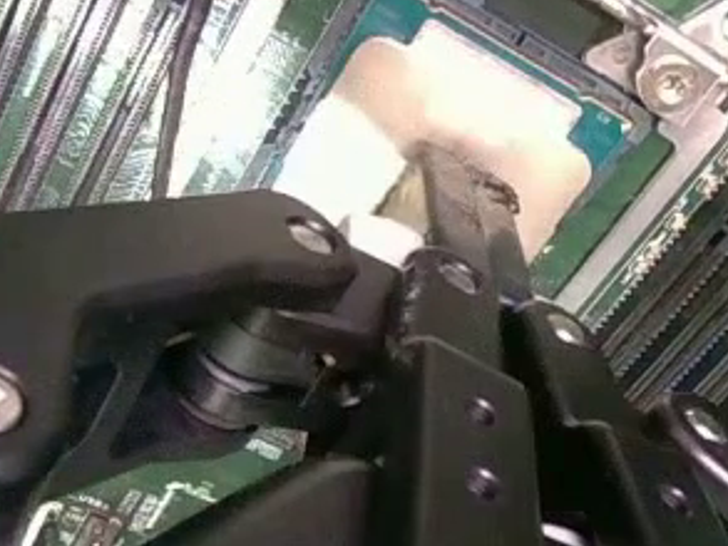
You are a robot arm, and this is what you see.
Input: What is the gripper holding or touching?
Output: A small white block or pad
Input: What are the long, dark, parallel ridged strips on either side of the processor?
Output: They look like memory slots on a computer motherboard.
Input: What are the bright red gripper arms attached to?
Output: The gripper arms are black rather than red, and what they attach to is out of view.
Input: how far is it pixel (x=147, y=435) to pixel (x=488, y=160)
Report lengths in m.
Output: 0.075 meters
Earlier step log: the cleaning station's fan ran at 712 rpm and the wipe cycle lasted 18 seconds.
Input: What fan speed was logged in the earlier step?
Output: The fan speed logged was 712 rpm.
